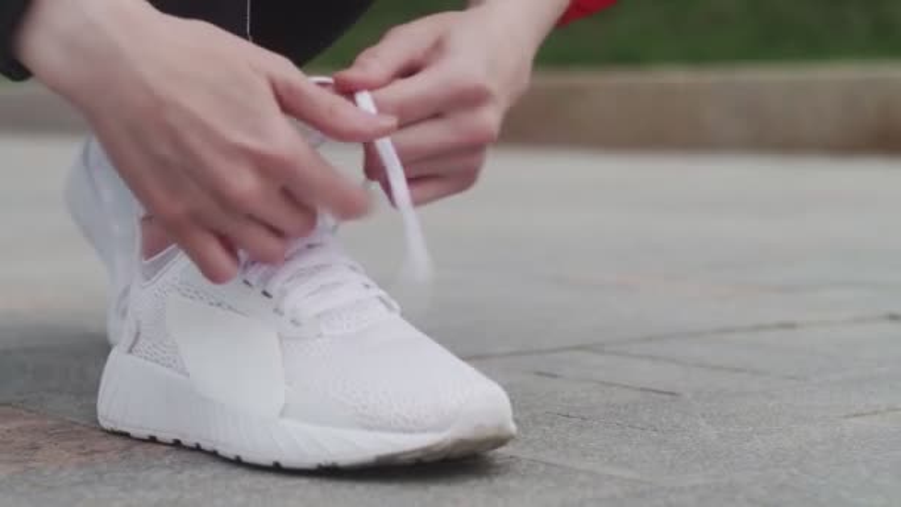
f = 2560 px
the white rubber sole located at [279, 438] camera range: 1.45 m.
